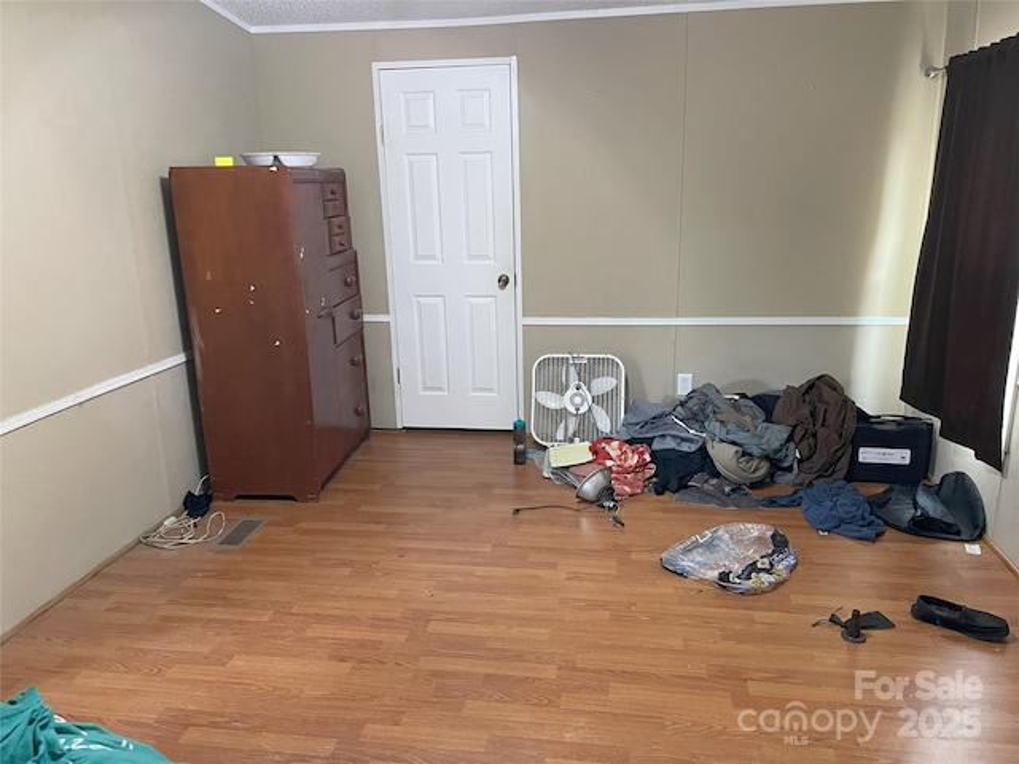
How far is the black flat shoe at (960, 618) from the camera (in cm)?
237.9
